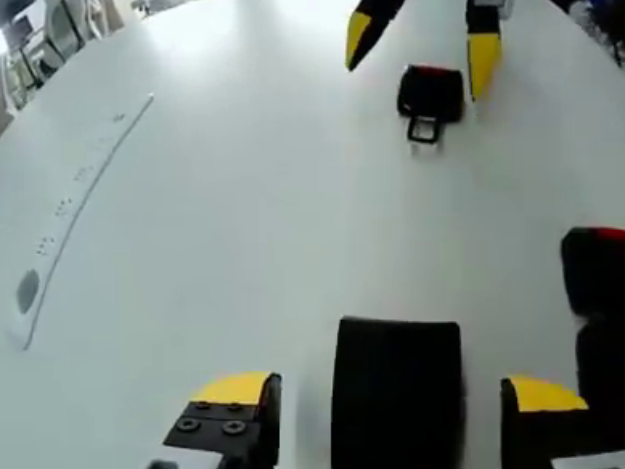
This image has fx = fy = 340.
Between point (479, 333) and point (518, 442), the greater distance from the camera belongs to point (479, 333).
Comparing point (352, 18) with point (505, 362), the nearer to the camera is point (505, 362).
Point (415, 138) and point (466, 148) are 1.5 in apart.
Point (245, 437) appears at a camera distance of 3.1 in.
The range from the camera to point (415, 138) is 8.5 in.
